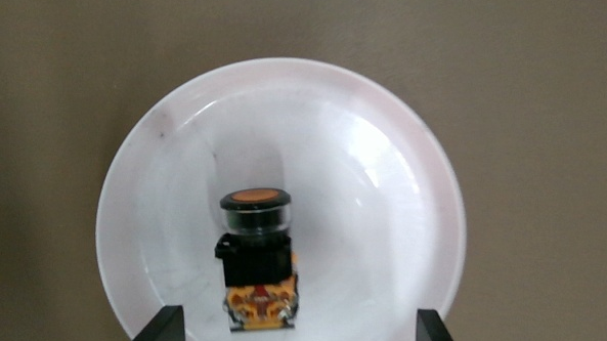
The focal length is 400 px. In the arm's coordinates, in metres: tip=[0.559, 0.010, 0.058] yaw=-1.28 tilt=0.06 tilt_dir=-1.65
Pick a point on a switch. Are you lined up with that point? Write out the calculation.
Switch: pixel (256, 255)
Where the gripper would land: (303, 276)
Offset right in the image ≈ -0.021 m
Offset up in the image ≈ 0.020 m
Image right, in the arm's axes = (cos(yaw), sin(yaw)) = (cos(-1.28), sin(-1.28)) = (0.287, -0.958)
Image up, in the arm's axes = (-sin(yaw), cos(yaw)) = (0.958, 0.287)
Move = offset right × image right + offset up × image up = -0.021 × (0.287, -0.958) + 0.020 × (0.958, 0.287) = (0.013, 0.026) m
Target = tip + move = (0.559, 0.010) + (0.013, 0.026) = (0.572, 0.036) m
Distance to move = √(0.013² + 0.026²) = 0.029 m
Lined up (within 0.02 m)? 0.029 ≥ 0.02, so no
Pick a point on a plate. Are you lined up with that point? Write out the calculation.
Plate: pixel (379, 184)
Where the gripper would land: (303, 276)
Offset right in the image ≈ 0.039 m
Offset up in the image ≈ 0.048 m
Image right, in the arm's axes = (cos(yaw), sin(yaw)) = (cos(-1.28), sin(-1.28)) = (0.287, -0.958)
Image up, in the arm's axes = (-sin(yaw), cos(yaw)) = (0.958, 0.287)
Move = offset right × image right + offset up × image up = 0.039 × (0.287, -0.958) + 0.048 × (0.958, 0.287) = (0.057, -0.024) m
Target = tip + move = (0.559, 0.010) + (0.057, -0.024) = (0.616, -0.014) m
Distance to move = √(0.057² + (-0.024)²) = 0.062 m
Lined up (within 0.02 m)? 0.062 ≥ 0.02, so no
